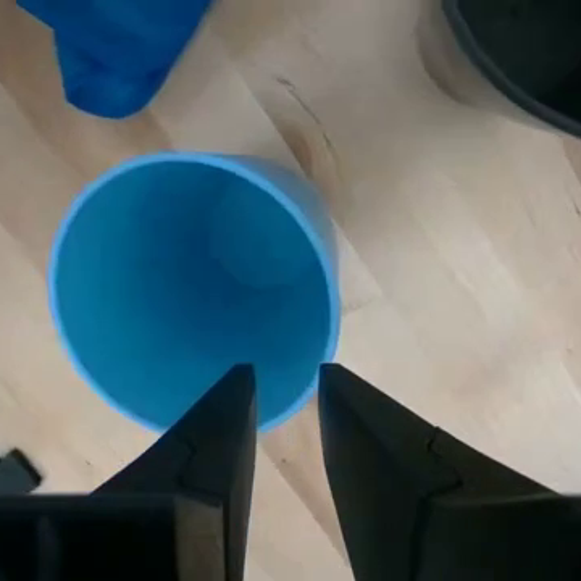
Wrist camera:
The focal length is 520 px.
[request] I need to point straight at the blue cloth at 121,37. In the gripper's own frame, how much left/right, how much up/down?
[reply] Go 59mm to the left and 78mm up.
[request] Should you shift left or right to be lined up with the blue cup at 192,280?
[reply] Confirmed: left.
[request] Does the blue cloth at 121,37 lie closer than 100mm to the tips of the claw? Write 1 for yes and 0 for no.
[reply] 0
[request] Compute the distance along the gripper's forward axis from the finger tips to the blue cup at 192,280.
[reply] About 109mm.
